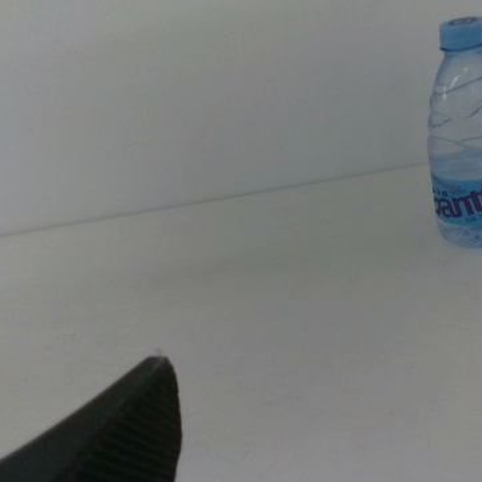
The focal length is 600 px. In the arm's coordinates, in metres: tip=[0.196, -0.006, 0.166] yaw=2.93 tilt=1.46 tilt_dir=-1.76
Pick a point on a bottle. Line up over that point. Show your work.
Bottle: pixel (471, 121)
Going straight down, the gripper lands: below the image
Gap right in the image ~ 0.085 m
Gap up in the image ~ 0.329 m
Image right, in the arm's axes = (cos(yaw), sin(yaw)) = (cos(2.93), sin(2.93)) = (-0.978, 0.210)
Image up, in the arm's axes = (-sin(yaw), cos(yaw)) = (-0.210, -0.978)
Move = gap right * image right + gap up * image up = 0.085 * (-0.978, 0.210) + 0.329 * (-0.210, -0.978) = (-0.152, -0.304) m
New position = tip + move = (0.196, -0.006) + (-0.152, -0.304) = (0.044, -0.310) m
Distance to move = sqrt((-0.152)**2 + (-0.304)**2) = 0.340 m
Lined up before the move (within 0.02 m)? 0.340 >= 0.02, so no
